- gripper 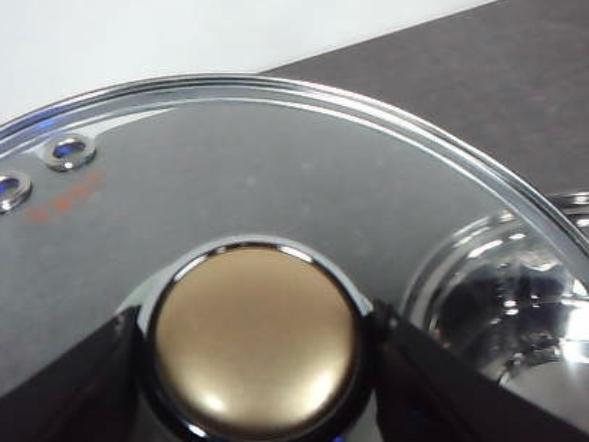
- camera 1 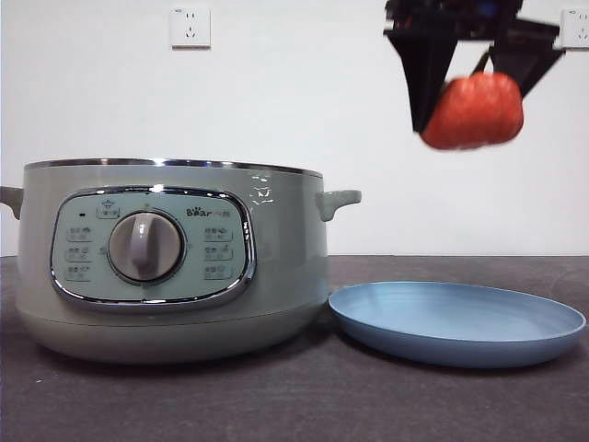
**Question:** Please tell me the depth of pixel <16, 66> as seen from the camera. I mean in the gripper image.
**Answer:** 77.1 cm

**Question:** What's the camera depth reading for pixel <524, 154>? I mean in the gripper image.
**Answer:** 67.9 cm

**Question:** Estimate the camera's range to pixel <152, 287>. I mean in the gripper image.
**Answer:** 13.6 cm

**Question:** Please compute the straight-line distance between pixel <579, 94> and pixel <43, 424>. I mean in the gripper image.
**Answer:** 74.5 cm

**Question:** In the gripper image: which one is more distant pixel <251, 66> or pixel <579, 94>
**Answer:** Pixel <251, 66>

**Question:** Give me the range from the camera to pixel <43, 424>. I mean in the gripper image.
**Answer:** 8.5 cm

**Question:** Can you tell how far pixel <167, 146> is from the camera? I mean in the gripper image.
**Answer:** 21.2 cm

